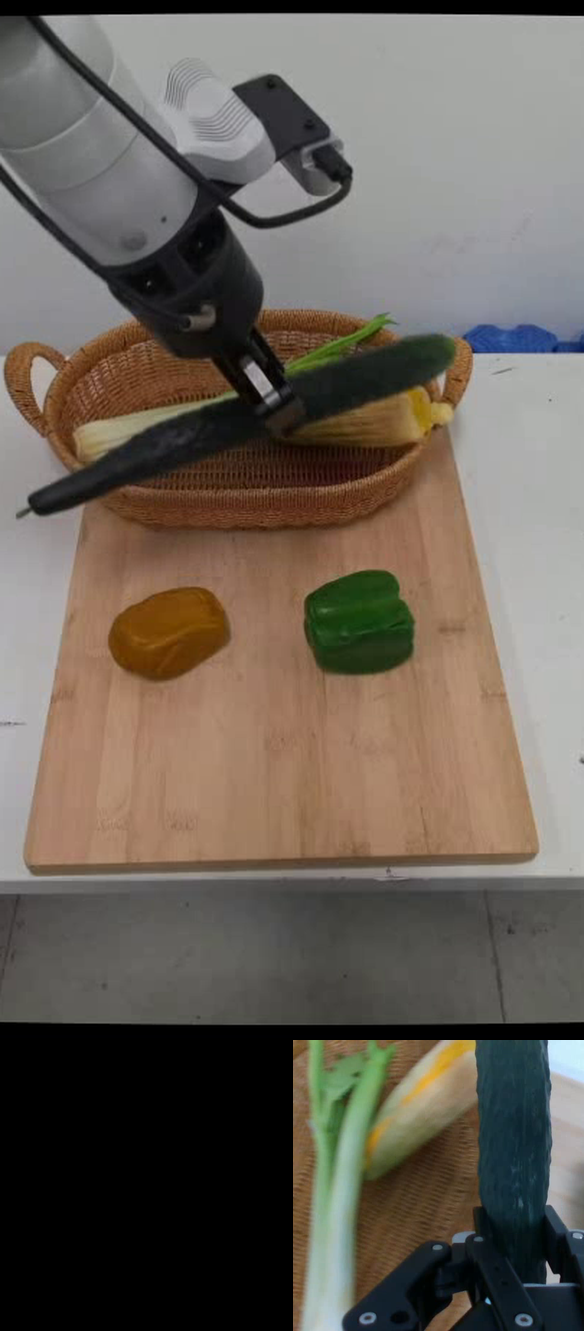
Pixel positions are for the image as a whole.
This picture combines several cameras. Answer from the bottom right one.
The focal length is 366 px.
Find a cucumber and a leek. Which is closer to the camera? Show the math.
Cucumber: at (513, 1154), depth ≈ 17.1 cm
Leek: at (336, 1191), depth ≈ 33.9 cm
Depths: 17.1 < 33.9
Answer: cucumber
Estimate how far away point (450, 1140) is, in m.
0.381
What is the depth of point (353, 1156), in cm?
34.2
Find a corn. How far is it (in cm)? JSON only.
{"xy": [421, 1107], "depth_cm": 30.3}
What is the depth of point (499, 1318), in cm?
9.7
